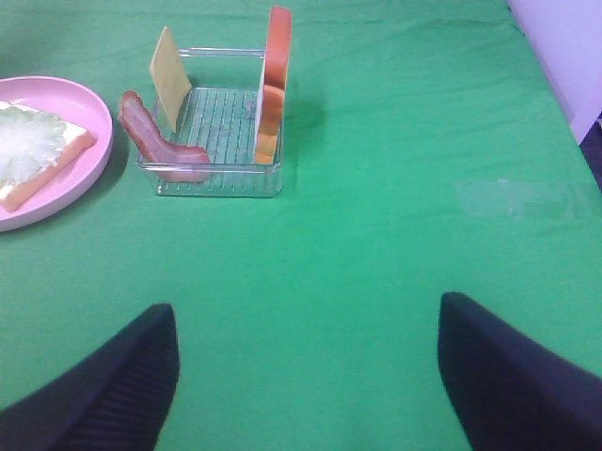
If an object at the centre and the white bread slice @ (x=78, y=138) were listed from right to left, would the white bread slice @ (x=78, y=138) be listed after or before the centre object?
after
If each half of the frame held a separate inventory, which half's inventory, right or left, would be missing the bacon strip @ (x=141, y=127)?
right
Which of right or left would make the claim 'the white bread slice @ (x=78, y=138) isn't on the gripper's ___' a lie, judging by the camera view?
left
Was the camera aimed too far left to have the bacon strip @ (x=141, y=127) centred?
no
